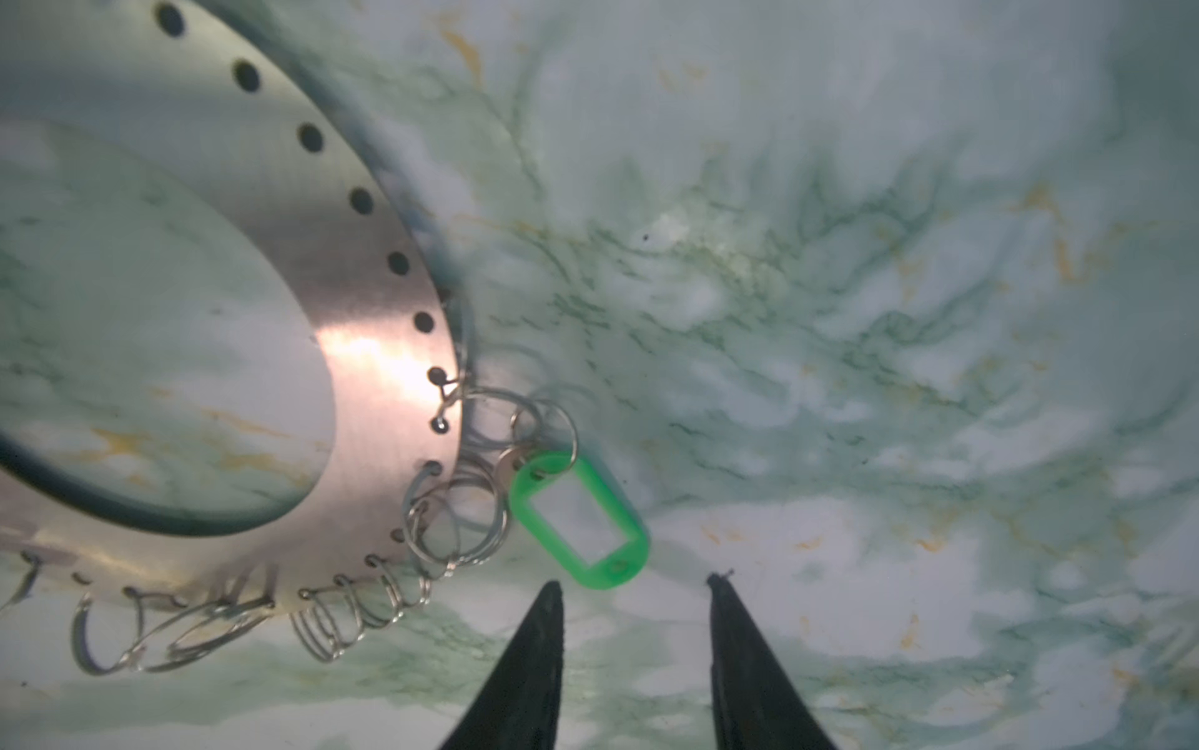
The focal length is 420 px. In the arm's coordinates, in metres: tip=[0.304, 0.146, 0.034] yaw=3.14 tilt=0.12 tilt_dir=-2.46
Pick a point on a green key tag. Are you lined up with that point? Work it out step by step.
Green key tag: pixel (556, 501)
Going straight down, the gripper lands at: (618, 524)
Error right in the picture ≈ -0.017 m
Error up in the picture ≈ 0.008 m
Picture right, in the arm's axes = (cos(yaw), sin(yaw)) = (cos(3.14), sin(3.14)) = (-1.000, 0.002)
Picture up, in the arm's axes = (-sin(yaw), cos(yaw)) = (-0.002, -1.000)
Move = error right * picture right + error up * picture up = -0.017 * (-1.000, 0.002) + 0.008 * (-0.002, -1.000) = (0.017, -0.008) m
Goal = tip + move = (0.304, 0.146) + (0.017, -0.008) = (0.321, 0.138) m
Distance to move = sqrt(0.017^2 + (-0.008)^2) = 0.019 m
Lined up (within 0.02 m)? 0.019 < 0.02, so yes
